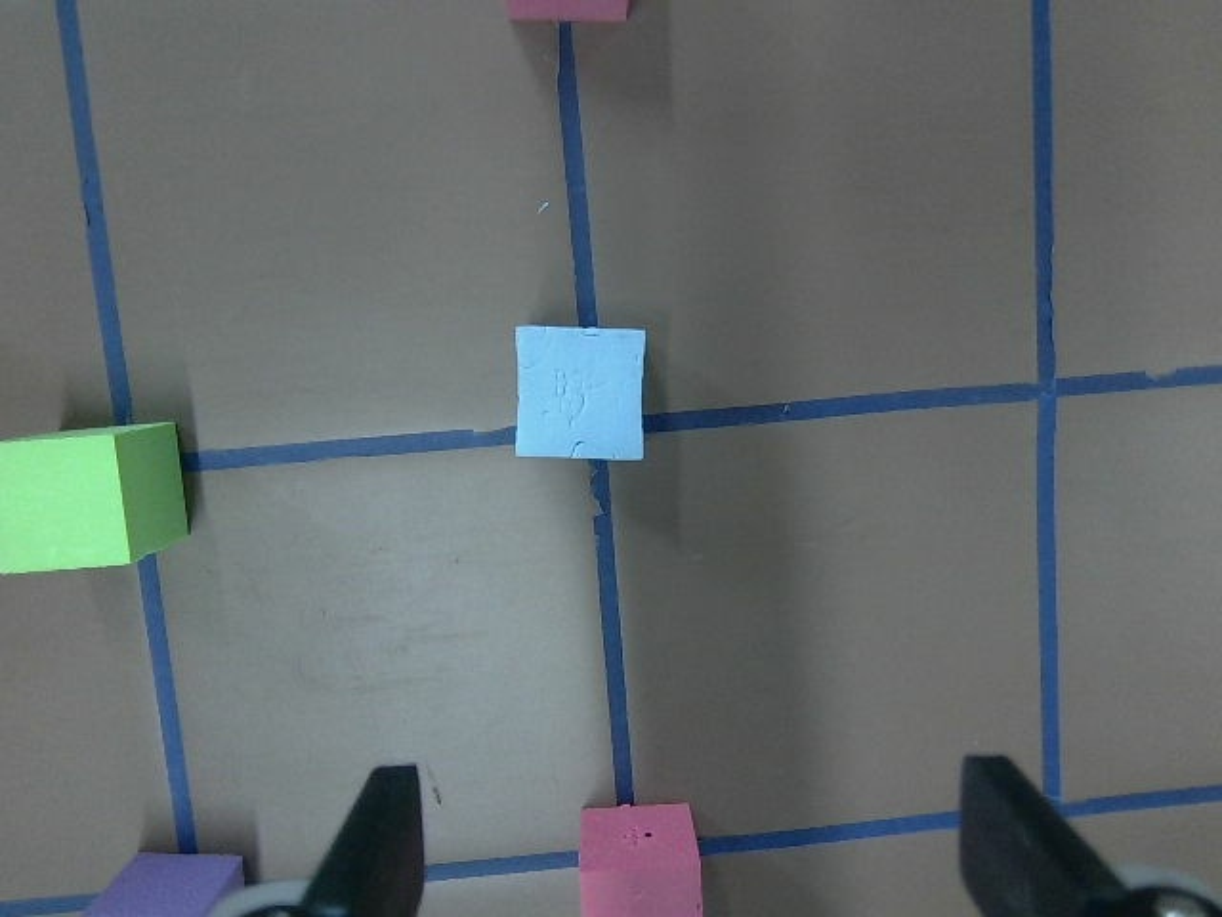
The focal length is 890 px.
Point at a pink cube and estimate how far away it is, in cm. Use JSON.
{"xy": [640, 862], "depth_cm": 44.2}
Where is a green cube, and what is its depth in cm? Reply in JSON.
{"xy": [86, 497], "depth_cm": 40.3}
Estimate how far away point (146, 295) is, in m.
0.452
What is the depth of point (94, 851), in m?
0.485
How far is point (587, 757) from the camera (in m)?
0.488
